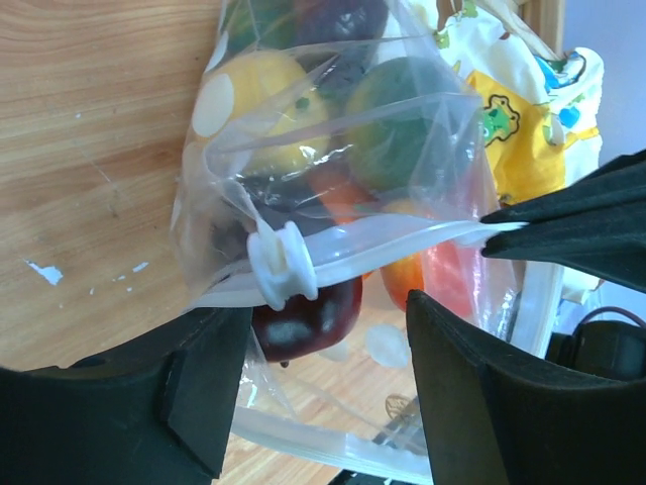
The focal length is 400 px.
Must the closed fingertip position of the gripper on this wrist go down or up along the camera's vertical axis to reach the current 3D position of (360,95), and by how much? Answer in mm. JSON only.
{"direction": "up", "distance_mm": 88}

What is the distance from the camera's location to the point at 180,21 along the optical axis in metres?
0.23

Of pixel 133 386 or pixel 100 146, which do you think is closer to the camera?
pixel 133 386

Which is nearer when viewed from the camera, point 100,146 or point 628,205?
point 628,205

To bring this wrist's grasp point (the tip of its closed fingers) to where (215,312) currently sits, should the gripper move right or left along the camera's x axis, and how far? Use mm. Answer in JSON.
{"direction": "left", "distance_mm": 31}

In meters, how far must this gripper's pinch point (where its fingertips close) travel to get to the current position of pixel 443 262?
0.07

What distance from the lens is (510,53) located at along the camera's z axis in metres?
0.37

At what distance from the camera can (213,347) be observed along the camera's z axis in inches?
4.06

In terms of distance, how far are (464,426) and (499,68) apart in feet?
1.27

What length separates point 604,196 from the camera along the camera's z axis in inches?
3.92

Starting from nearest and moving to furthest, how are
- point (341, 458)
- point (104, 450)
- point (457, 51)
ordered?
point (104, 450)
point (341, 458)
point (457, 51)

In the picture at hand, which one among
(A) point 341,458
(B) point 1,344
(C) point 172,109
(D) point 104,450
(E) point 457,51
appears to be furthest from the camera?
(E) point 457,51

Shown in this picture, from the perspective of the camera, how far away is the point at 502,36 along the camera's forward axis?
0.36 metres

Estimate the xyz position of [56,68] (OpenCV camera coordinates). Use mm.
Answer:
(-136, -88, 194)

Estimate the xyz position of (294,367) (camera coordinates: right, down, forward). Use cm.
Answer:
(-2.5, 8.7, 28.3)

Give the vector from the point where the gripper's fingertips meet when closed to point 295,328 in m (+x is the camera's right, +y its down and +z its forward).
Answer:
(-0.013, 0.014, 0.005)

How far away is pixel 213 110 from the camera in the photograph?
178mm

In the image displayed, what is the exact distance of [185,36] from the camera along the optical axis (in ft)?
0.76

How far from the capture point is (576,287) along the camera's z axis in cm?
44.5

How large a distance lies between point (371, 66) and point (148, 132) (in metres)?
0.13

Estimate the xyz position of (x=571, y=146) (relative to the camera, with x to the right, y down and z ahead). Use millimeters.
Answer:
(272, -112, 437)

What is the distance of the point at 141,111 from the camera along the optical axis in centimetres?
21.8

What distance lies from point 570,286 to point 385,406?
266mm

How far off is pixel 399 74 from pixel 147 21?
147 millimetres

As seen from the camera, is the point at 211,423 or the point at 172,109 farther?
the point at 172,109

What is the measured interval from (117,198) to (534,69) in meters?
0.38

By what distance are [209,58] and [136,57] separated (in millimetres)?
43
